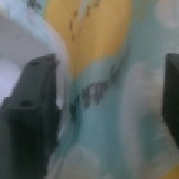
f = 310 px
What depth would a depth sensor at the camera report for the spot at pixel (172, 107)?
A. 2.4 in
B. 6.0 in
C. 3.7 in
C
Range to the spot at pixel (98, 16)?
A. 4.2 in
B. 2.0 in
A
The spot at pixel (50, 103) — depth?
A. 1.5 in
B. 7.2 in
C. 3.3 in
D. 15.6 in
C
